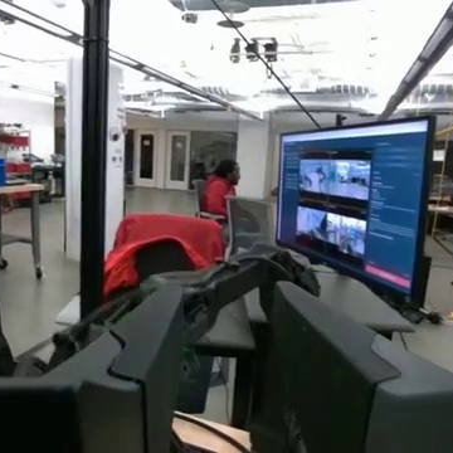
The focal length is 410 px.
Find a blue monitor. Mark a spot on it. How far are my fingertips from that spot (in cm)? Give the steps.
Where the fingertips would meet: at (229, 297), depth ≈ 10.9 cm
Blue monitor: at (354, 167), depth ≈ 112.1 cm
Forward = object depth − fingertip depth = 112.1 − 10.9 = 101.2 cm
Right of the fingertips ≈ 44.2 cm
Down from the fingertips ≈ -18.4 cm
Straight-line distance = √(forward² + right² + down²) = √(101.2² + 44.2² + (-18.4)²) = 112.0 cm
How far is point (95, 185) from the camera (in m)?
0.710
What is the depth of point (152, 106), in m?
5.556
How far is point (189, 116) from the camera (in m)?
5.668
